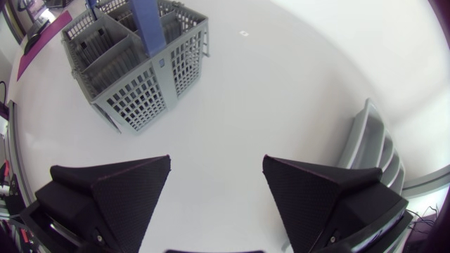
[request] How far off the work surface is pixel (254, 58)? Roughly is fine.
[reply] 0 centimetres
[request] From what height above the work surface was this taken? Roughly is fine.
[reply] 22 centimetres
